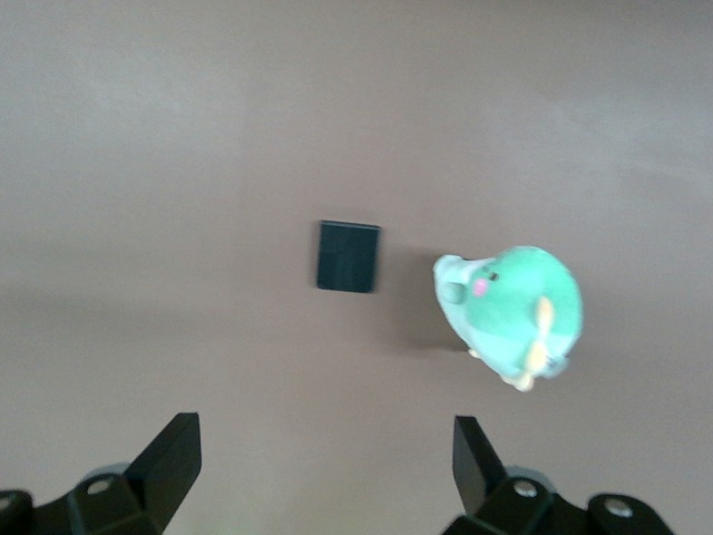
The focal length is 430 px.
point column 435, row 56 distance from viewpoint: 49.6 centimeters
lens-to-point column 426, row 249 distance: 54.0 centimeters
point column 66, row 458 ↔ the plush at pixel column 518, row 307 distance: 62.5 centimeters
